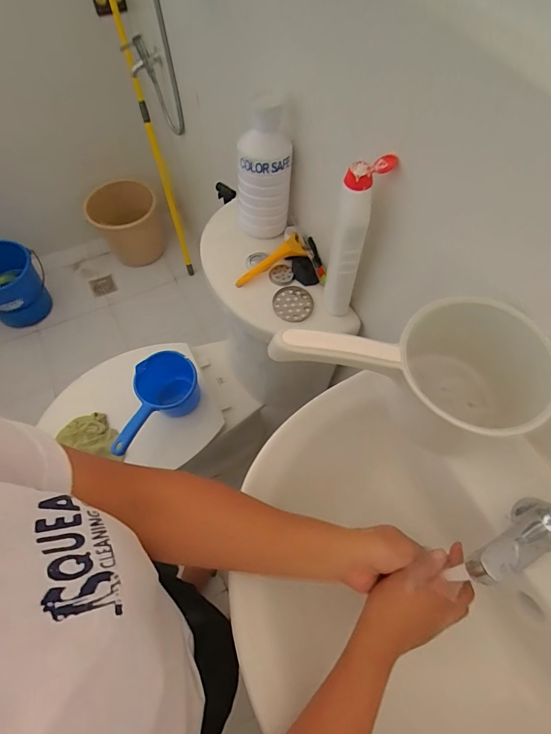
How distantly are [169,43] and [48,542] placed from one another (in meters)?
1.339

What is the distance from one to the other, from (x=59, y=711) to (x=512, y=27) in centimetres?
68.0

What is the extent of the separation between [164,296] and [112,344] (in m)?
0.308

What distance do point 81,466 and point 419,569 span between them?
329mm

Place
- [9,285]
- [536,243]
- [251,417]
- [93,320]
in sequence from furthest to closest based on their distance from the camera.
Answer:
[93,320]
[9,285]
[251,417]
[536,243]

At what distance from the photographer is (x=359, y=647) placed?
345mm

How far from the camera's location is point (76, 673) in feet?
0.605

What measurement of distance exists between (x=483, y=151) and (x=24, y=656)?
67.4cm

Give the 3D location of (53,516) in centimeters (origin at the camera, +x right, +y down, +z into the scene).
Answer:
(-12.1, 8.1, 20.8)

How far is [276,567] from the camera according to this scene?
351mm

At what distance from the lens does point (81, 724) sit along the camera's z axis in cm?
17.8

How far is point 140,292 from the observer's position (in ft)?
5.524

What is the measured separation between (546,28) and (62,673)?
2.264 feet

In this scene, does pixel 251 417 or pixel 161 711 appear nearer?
pixel 161 711

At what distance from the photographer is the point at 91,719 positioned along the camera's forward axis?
0.599 ft

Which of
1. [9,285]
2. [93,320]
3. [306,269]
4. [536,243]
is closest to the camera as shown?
[536,243]

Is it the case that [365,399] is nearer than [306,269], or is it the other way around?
[365,399]

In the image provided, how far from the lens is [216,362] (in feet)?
3.503

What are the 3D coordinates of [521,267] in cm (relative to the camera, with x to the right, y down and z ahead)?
(37.9, -15.3, 58.9)

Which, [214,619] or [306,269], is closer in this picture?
[214,619]

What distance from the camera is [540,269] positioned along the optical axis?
567 mm

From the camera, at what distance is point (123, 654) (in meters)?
0.211

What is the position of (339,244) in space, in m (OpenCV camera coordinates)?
(0.091, -0.173, 0.541)
